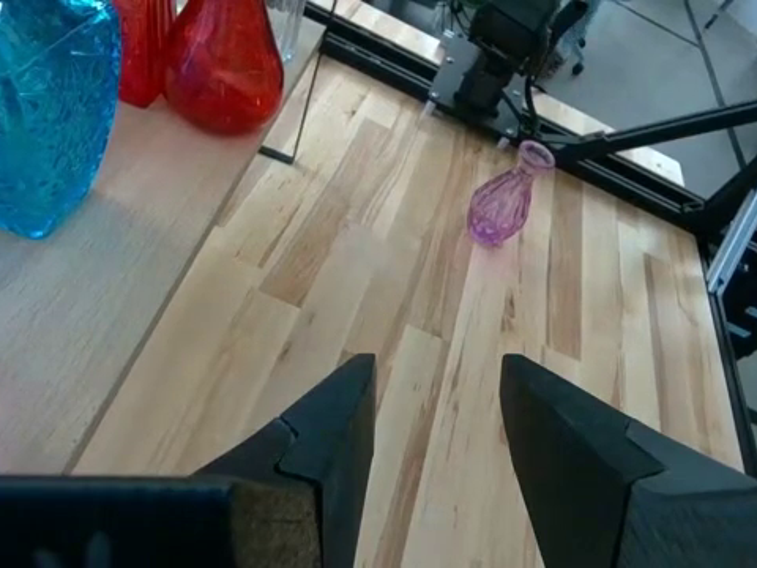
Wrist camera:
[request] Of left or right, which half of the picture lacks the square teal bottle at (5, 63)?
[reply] right
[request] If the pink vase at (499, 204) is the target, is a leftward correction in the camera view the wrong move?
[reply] yes
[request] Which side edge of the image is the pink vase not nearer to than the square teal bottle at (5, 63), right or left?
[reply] left
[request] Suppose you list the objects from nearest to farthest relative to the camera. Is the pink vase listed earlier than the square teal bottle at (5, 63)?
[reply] no
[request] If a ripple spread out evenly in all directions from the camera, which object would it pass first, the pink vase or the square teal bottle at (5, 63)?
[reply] the square teal bottle
